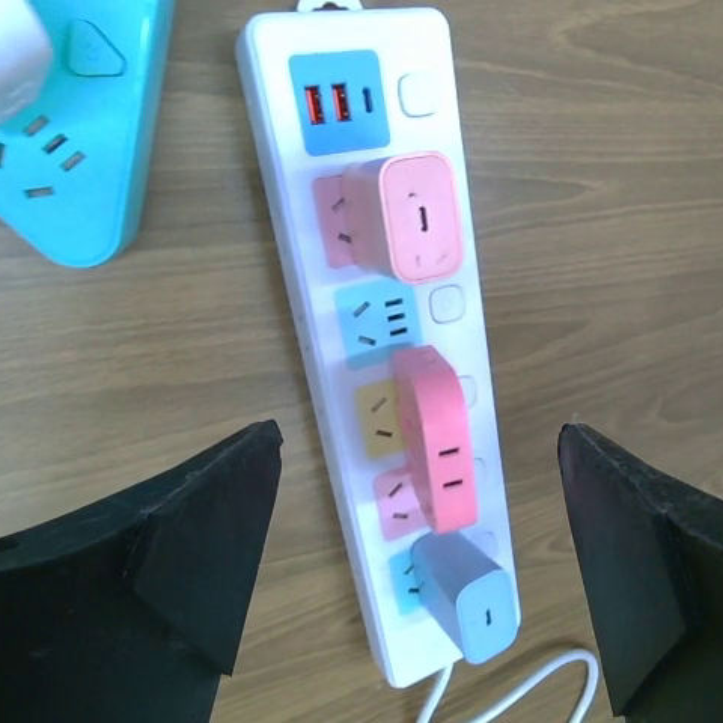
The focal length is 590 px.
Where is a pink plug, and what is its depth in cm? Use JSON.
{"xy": [433, 410], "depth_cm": 19.9}
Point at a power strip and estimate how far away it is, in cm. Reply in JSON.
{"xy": [350, 89], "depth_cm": 21.3}
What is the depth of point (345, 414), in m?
0.245
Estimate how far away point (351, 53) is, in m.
0.210
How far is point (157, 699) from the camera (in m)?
0.088
